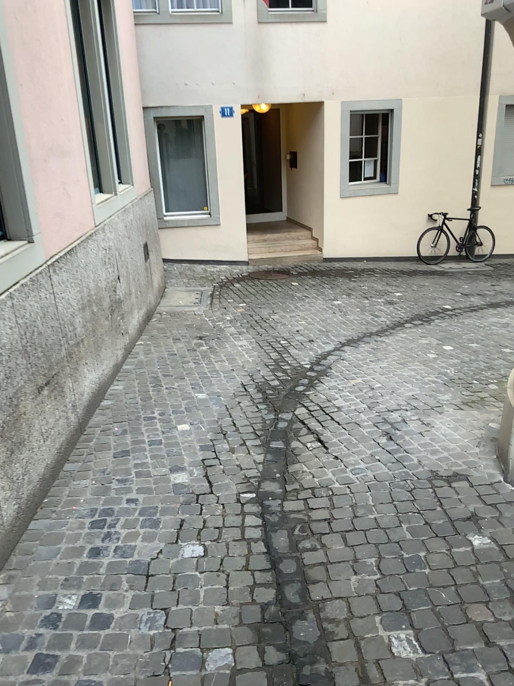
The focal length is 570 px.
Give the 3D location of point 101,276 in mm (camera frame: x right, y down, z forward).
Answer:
(-1231, -474, 4547)

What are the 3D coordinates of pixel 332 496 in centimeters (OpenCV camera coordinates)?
(40, 84, 298)

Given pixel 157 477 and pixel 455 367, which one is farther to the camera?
pixel 455 367

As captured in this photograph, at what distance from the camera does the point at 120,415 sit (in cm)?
405

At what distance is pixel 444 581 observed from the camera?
2.28 m

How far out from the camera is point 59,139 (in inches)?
147

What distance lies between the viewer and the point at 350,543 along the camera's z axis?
256cm

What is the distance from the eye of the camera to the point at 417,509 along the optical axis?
2785mm

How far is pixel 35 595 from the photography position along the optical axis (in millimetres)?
2271

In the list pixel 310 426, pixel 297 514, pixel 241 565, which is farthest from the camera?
pixel 310 426

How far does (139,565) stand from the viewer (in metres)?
2.47

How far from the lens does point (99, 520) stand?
2795 millimetres

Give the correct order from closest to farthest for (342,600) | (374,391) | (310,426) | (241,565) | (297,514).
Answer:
1. (342,600)
2. (241,565)
3. (297,514)
4. (310,426)
5. (374,391)

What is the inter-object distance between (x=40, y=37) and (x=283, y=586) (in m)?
3.42

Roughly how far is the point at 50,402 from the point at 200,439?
3.32ft

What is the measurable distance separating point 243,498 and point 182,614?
0.87 m

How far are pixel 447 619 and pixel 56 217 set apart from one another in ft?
10.0

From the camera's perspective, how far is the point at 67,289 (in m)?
3.59

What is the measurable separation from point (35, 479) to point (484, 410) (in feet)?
9.72

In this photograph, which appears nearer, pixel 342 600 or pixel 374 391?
pixel 342 600

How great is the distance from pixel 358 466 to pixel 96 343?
7.03 feet

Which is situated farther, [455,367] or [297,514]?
[455,367]

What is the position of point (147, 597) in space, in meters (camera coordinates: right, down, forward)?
(-0.43, 1.05, 2.27)
